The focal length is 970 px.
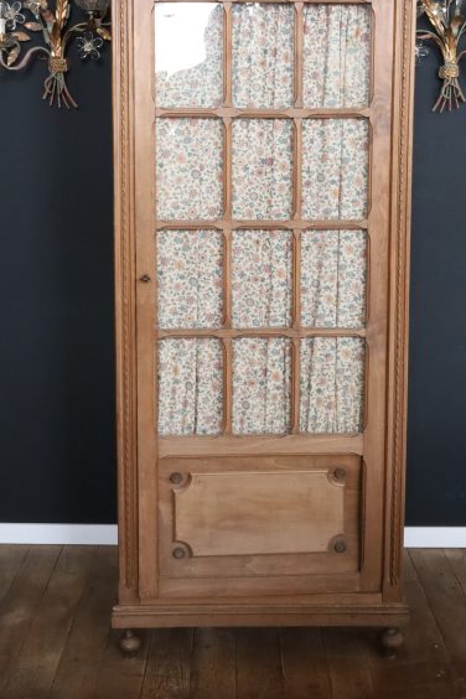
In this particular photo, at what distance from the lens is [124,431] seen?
2.69 m

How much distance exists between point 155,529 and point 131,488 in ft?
0.44

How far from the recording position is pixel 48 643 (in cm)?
283

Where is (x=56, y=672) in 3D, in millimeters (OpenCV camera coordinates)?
(-472, 860, 2691)

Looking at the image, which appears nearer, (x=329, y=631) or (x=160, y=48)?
(x=160, y=48)

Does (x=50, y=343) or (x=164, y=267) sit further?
(x=50, y=343)

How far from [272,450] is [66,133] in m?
1.29

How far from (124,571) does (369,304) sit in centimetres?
101

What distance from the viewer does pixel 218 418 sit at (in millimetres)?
2700

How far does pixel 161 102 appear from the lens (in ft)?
8.18

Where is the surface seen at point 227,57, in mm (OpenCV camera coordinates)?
(-15, -760, 2459)

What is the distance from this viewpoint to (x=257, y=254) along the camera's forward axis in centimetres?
260

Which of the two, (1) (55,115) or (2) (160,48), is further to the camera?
(1) (55,115)

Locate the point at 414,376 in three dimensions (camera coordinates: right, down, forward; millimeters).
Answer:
(629, 90, 3351)

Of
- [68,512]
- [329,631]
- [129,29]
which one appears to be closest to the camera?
[129,29]

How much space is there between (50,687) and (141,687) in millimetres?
238

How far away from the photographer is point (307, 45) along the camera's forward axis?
8.11ft

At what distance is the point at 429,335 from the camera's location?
10.9 ft

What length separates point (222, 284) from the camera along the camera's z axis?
2.60 metres

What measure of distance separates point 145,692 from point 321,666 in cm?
48

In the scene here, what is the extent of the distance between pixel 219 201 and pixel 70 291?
93 centimetres

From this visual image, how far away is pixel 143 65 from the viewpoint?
2.45 metres

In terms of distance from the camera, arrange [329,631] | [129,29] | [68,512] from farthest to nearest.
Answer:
[68,512]
[329,631]
[129,29]
